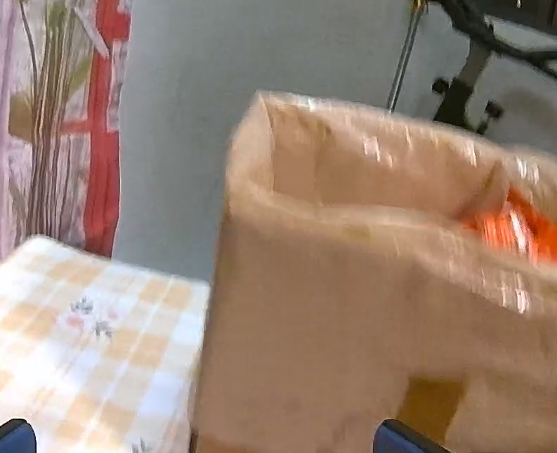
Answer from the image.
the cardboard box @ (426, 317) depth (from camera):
8.4 in
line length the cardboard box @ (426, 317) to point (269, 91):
49.2 in
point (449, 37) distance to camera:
64.7 in
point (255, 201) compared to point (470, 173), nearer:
point (255, 201)
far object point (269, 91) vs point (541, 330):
point (269, 91)
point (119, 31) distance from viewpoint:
29.1 in
